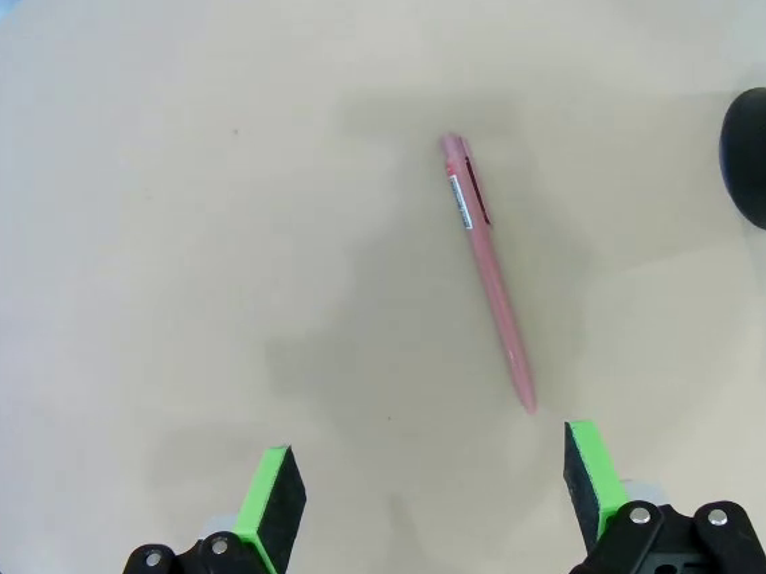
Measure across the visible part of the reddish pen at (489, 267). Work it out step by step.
Physical size ≈ 14.5 cm
Edges: (449, 133), (532, 411)
Apparent size = sqrt((532 - 449)^2 + (411 - 133)^2) = 290 px
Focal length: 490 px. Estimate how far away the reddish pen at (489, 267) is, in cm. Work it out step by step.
Distance from the camera = focal length * physical size / apparent size = 490 * 14.5 / 290 = 24.5 cm
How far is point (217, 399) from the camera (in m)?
0.25
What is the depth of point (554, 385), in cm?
24.6
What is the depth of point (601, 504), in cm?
10.1
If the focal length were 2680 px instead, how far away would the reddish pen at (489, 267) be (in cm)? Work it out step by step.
Distance from the camera = focal length * physical size / apparent size = 2680 * 14.5 / 290 = 134.0 cm
